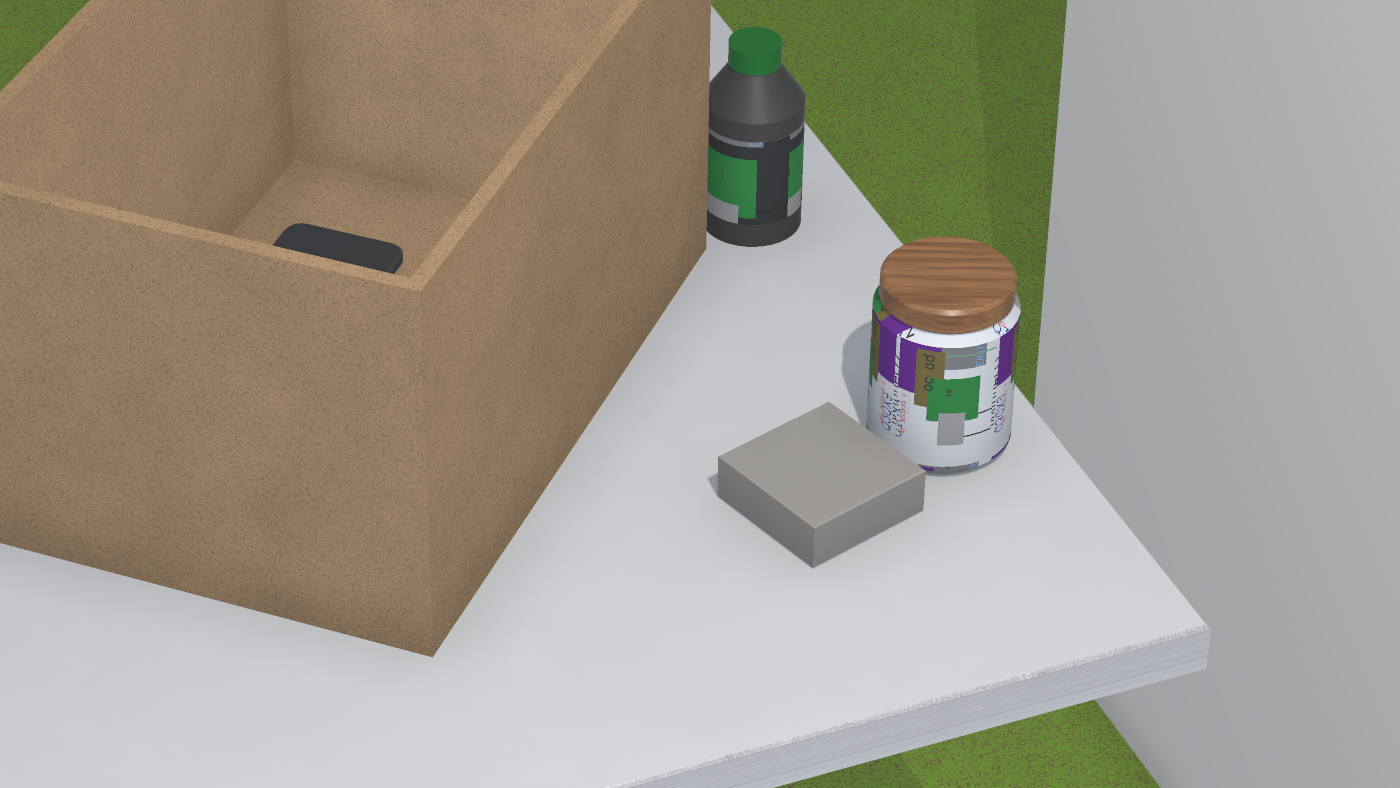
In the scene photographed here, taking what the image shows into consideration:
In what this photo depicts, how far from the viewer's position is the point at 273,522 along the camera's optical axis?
1.92 meters

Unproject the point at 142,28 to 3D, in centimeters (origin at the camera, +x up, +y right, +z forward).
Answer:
(19.0, -29.0, 204.6)

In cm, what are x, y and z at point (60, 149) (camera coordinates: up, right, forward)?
(12.4, -32.3, 198.7)

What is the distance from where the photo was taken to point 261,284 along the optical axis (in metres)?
1.83

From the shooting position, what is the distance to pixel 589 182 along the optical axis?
199.4cm

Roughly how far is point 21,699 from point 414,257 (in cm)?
40.9

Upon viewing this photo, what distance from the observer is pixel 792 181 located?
2.20 m

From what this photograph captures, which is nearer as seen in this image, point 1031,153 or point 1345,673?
point 1345,673

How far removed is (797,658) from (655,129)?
0.31 metres

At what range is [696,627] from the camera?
195.2 centimetres

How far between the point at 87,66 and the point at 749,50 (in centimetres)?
37.8

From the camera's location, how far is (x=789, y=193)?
7.241 feet

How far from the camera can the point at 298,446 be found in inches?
74.11

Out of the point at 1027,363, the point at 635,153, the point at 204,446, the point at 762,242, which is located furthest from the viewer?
the point at 1027,363

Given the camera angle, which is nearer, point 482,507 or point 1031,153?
point 482,507

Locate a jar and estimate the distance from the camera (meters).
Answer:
(944,353), 2.000 meters

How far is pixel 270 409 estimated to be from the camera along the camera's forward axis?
187.5 cm

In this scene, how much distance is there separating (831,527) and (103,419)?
367 mm
